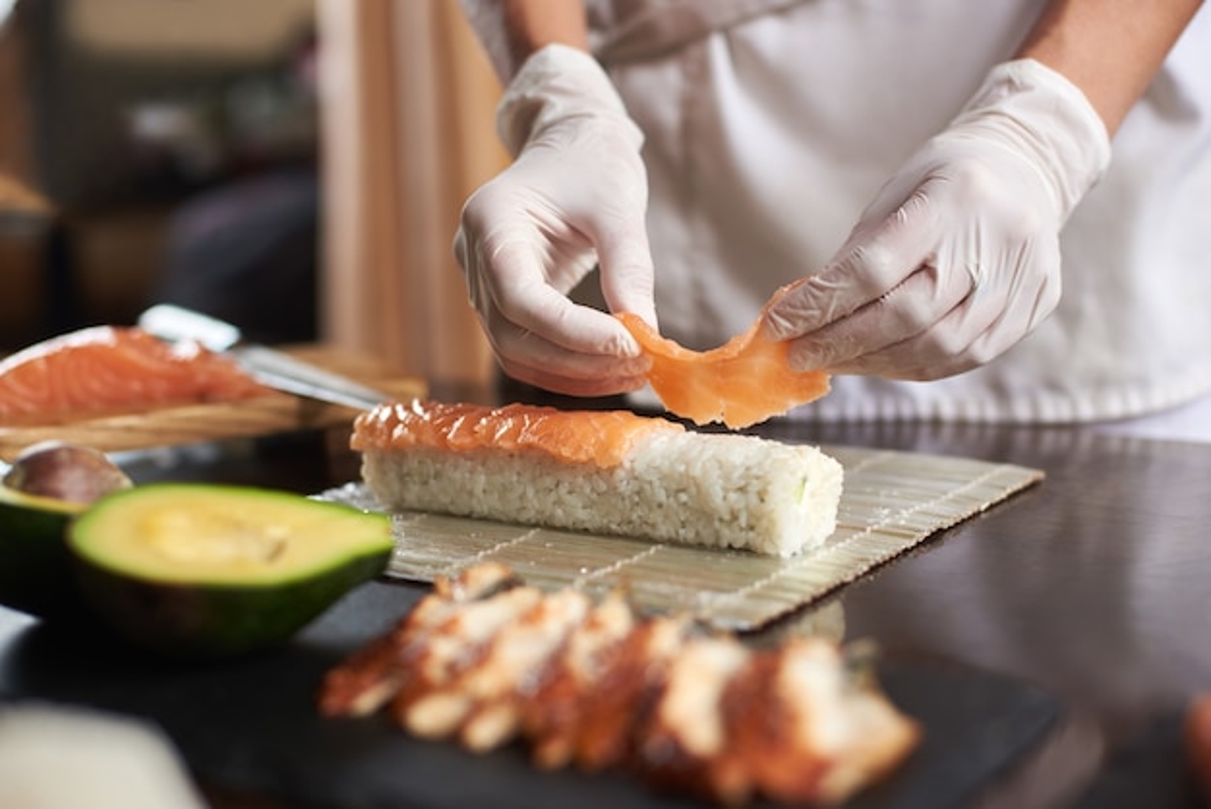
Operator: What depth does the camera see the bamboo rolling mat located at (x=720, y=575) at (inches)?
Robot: 29.6 inches
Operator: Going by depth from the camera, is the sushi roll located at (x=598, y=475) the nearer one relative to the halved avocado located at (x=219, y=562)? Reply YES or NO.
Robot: NO
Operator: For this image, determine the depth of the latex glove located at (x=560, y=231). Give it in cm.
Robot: 93.1 centimeters
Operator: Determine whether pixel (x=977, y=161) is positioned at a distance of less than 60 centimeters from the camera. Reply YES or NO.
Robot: NO
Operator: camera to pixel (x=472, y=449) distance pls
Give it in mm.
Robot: 826 millimeters
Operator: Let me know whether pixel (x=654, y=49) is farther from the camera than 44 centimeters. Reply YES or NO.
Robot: YES
